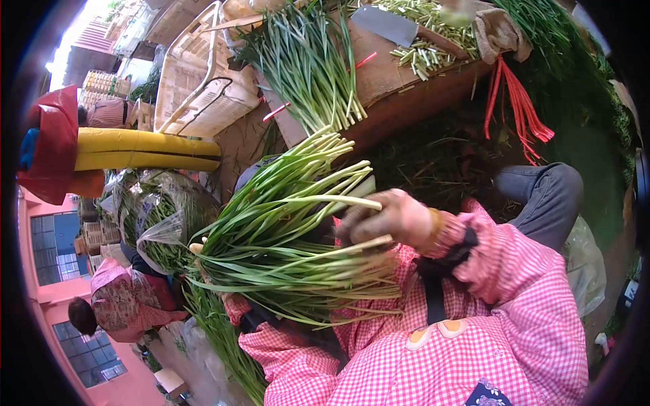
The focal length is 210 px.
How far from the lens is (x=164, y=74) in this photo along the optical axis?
0.67 meters

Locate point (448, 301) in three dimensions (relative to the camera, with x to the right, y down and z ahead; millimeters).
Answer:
(174, 146, 252)

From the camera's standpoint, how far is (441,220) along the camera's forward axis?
225mm

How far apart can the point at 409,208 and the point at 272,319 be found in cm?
27.5

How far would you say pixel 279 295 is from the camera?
0.30 m

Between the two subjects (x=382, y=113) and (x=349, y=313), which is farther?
(x=382, y=113)

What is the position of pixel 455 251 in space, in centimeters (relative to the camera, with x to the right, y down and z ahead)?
(15.4, 6.0, 22.2)

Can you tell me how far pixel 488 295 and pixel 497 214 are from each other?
0.54m

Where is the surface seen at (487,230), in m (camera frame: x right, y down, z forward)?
(0.188, 0.033, 0.198)

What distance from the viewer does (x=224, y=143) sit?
0.94m

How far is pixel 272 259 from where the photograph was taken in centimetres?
27.7

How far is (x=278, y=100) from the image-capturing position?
18.31 inches

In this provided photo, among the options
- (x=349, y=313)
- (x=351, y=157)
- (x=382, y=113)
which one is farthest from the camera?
(x=351, y=157)

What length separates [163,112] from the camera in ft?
2.26

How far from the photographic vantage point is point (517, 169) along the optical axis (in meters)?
0.34

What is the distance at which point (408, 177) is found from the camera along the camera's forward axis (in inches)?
22.84

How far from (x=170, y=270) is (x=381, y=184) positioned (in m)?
0.75

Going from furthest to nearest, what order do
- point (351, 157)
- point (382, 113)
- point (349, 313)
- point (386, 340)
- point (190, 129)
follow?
point (190, 129), point (351, 157), point (382, 113), point (349, 313), point (386, 340)

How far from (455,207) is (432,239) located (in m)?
0.41

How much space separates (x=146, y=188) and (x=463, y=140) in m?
1.09

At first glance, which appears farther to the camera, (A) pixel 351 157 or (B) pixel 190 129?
(B) pixel 190 129

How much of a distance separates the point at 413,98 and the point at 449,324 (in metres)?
0.47
